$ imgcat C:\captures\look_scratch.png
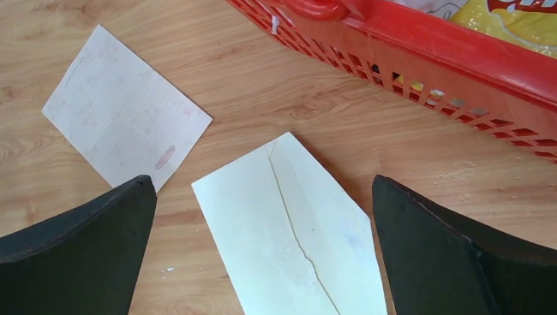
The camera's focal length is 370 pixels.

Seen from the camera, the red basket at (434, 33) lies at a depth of 127 millimetres.
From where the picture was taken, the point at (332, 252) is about 364 millimetres away.
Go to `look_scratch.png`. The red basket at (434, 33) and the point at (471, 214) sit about 259 millimetres from each other.
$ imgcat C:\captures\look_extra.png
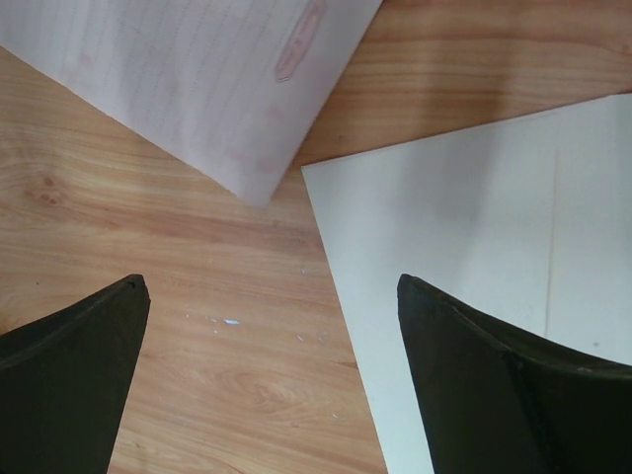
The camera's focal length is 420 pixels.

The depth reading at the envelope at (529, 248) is 176 millimetres.
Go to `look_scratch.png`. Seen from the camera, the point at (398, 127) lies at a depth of 357 millimetres.
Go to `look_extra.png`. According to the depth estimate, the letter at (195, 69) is 174 millimetres from the camera.
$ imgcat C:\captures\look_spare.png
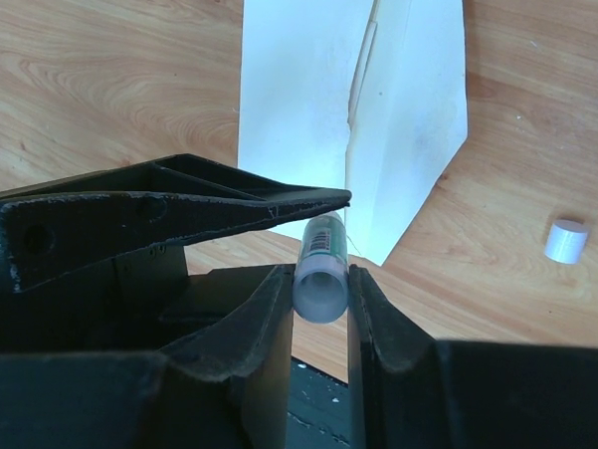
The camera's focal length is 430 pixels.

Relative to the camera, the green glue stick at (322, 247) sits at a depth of 147 millimetres.
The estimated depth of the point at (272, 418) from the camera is 98 millimetres.
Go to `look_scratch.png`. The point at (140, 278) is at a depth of 416 millimetres.
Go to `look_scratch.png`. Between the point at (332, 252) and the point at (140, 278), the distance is 221 millimetres.
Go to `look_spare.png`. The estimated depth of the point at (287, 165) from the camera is 321 millimetres.
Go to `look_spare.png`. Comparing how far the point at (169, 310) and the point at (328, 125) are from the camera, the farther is the point at (328, 125).
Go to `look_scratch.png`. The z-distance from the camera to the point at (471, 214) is 337 millimetres.
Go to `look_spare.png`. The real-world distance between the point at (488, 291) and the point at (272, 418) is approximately 241 millimetres.
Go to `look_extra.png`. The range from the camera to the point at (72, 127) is 198 millimetres.
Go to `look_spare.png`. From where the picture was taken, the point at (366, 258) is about 325 millimetres away.
